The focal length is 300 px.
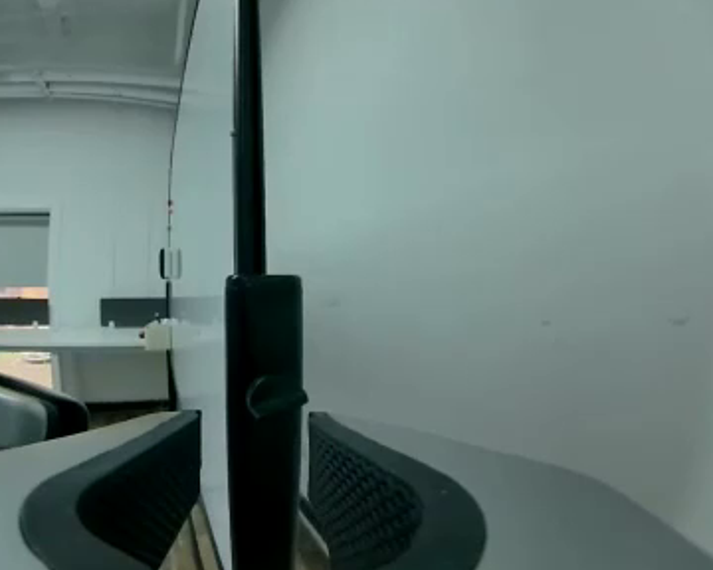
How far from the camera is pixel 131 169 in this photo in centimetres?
200.6

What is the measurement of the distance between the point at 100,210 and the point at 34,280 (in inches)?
33.18

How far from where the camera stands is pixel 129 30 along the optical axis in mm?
1644

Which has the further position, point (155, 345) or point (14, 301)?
point (14, 301)

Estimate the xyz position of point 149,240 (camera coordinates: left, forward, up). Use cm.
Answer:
(175.4, 213.0, 37.8)

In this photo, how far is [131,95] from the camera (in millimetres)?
1745

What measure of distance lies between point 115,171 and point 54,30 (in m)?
1.481

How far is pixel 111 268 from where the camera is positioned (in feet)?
6.324

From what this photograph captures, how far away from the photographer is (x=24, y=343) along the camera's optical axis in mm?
1049

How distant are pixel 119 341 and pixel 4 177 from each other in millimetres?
1905

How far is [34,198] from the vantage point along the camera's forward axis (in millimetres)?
1470

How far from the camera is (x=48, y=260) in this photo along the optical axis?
5.167 ft

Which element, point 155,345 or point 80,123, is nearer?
point 155,345

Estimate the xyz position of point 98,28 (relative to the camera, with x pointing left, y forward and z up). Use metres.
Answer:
(2.118, 1.446, 2.362)

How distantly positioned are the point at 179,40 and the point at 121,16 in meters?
0.870

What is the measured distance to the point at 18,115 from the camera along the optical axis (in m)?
1.268

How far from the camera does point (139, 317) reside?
1959mm

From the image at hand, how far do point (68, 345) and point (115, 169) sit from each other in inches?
64.62

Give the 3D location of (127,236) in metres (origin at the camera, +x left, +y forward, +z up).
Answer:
(1.907, 2.009, 0.405)

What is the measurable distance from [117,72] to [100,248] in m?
1.521
